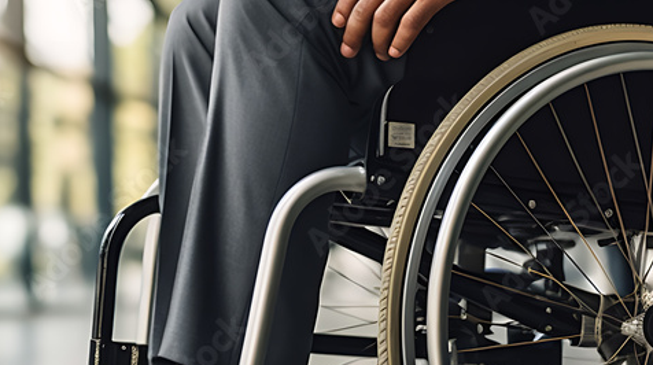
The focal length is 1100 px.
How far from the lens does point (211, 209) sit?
3.01ft

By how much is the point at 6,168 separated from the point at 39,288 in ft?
3.88

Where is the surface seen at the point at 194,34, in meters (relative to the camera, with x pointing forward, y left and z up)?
(1.13, 0.14, 0.15)

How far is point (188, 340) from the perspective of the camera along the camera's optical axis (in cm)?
89

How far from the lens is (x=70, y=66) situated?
8.86 m

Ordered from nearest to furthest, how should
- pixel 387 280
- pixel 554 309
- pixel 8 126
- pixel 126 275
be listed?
pixel 387 280, pixel 554 309, pixel 8 126, pixel 126 275

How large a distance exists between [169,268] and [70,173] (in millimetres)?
8225

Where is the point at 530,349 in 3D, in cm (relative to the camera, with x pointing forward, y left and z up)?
(115, -21, -17)

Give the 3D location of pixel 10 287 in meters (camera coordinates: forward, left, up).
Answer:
(7.97, 2.32, -0.77)

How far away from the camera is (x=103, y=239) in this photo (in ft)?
3.75

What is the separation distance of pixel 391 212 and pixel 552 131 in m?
0.16

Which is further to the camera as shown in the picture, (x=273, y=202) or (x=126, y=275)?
(x=126, y=275)

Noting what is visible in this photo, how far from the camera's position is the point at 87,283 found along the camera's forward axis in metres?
9.79

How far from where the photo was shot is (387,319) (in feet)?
2.84

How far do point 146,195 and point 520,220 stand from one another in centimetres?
42

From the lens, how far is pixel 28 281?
8.25 metres

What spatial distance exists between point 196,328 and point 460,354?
0.34 m

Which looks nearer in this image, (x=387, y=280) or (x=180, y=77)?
(x=387, y=280)

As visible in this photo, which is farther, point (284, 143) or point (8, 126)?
point (8, 126)

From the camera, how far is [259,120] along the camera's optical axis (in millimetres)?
917

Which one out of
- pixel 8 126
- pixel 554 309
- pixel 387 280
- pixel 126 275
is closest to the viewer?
pixel 387 280

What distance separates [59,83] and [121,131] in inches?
53.9

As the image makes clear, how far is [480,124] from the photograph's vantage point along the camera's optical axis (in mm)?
912
